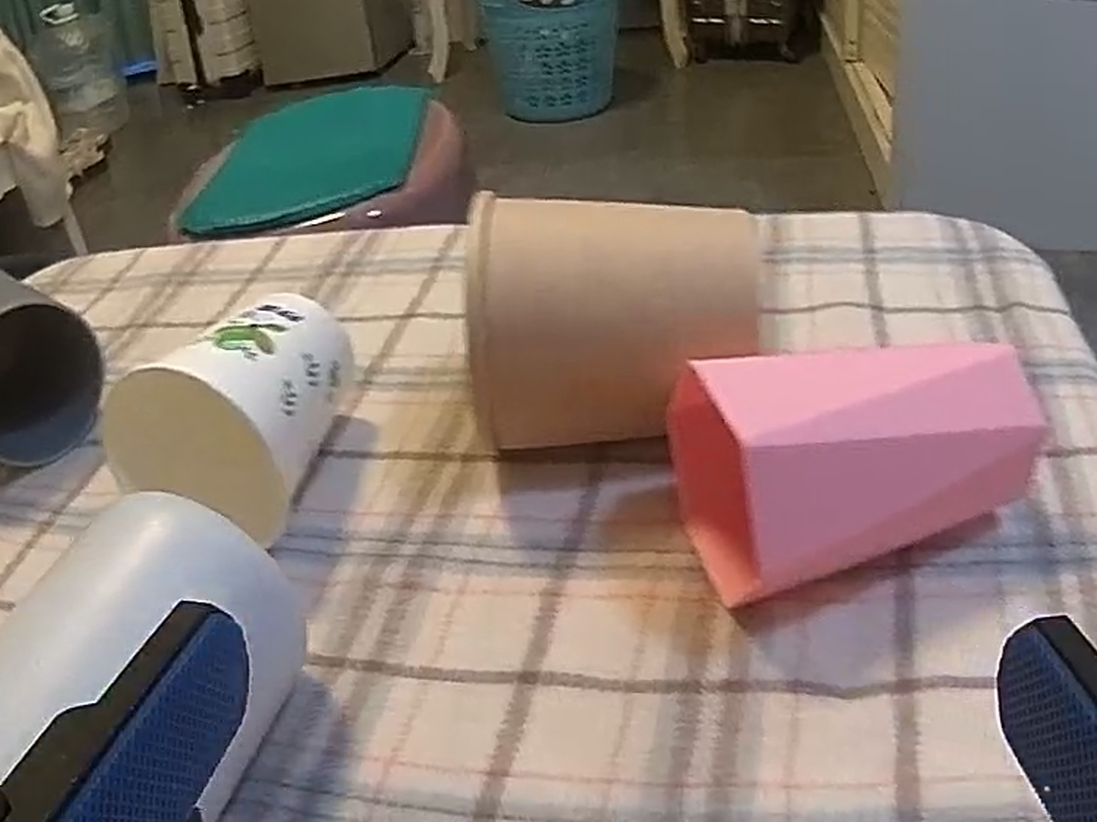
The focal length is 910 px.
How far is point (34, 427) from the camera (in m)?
0.34
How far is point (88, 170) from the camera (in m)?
2.24
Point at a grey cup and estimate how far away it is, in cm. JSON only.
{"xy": [13, 364], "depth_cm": 35.8}
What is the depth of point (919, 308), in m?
0.36
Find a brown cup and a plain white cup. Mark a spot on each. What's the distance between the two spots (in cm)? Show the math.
Brown cup: at (592, 304), depth ≈ 26.3 cm
Plain white cup: at (226, 422), depth ≈ 24.7 cm
Difference across the image ≈ 11.3 cm
Depth difference = 26.3 - 24.7 = 1.6 cm
Distance = √(difference across the image² + depth difference²) = √(11.3² + 1.6²) = 11.4 cm
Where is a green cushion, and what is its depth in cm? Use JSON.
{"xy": [331, 151], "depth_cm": 71.6}
